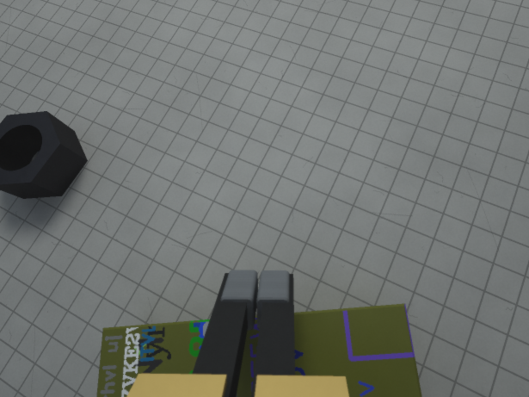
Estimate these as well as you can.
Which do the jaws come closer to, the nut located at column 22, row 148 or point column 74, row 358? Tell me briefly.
Point column 74, row 358 is the closer one.
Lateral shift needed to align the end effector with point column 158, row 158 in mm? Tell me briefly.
Approximately 58 mm to the left.
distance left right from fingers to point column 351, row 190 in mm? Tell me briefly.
I'd say 39 mm to the right.
